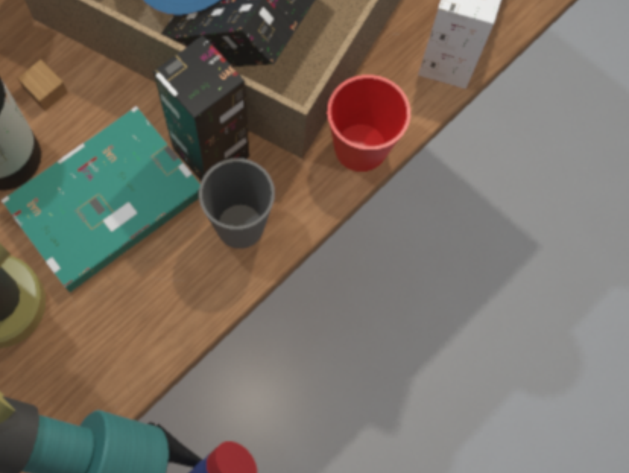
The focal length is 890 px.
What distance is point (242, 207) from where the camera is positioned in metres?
1.059

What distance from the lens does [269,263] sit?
1043 millimetres

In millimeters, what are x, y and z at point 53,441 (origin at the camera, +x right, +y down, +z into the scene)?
(-212, 167, 710)

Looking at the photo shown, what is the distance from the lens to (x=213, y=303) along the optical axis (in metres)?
1.024

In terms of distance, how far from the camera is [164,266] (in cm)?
103.6

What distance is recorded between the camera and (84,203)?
3.379 feet

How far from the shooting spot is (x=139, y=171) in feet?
3.431

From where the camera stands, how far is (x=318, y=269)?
5.934 ft

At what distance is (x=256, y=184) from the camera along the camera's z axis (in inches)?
39.48

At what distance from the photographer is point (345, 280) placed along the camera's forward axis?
1.804 meters
